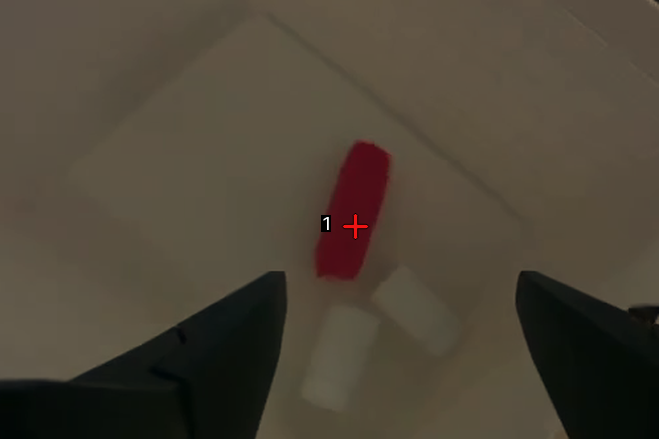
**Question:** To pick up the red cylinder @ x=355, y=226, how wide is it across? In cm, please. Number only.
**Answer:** 4.2

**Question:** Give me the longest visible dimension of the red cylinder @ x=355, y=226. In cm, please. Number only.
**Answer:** 11.7

